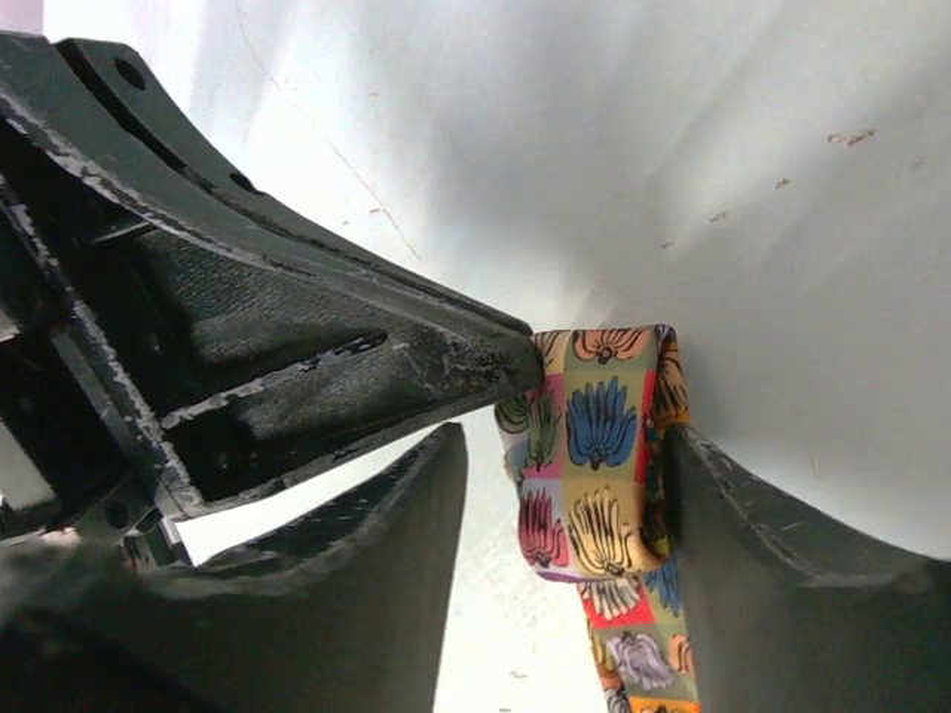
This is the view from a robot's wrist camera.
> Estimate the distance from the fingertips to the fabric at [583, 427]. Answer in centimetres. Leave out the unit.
1.3
